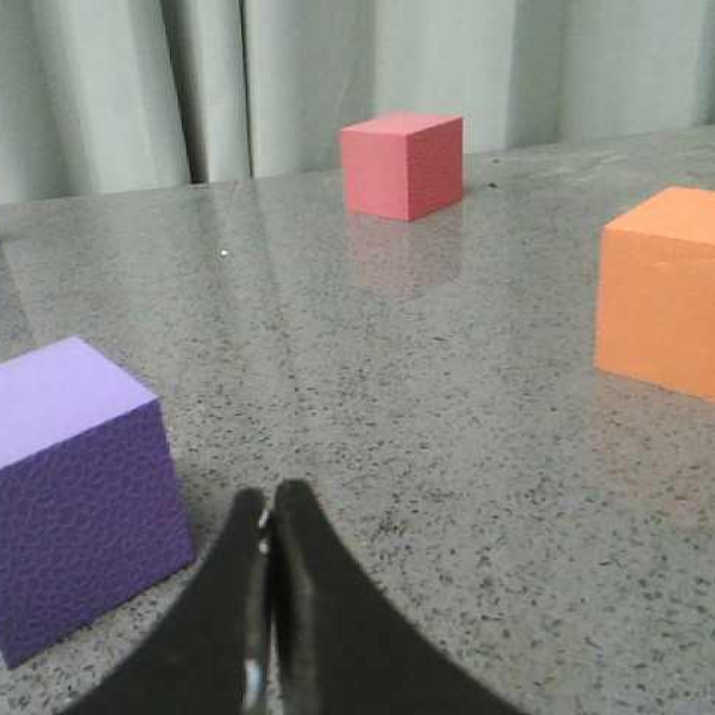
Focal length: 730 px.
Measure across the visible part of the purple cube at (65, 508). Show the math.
True span: about 8.3 cm
Edges: (6, 362), (107, 610)
Span in the image = sqrt((107 - 6)^2 + (610 - 362)^2) = 268 px
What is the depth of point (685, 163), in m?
0.558
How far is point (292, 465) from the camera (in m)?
0.273
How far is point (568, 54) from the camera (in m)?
0.674
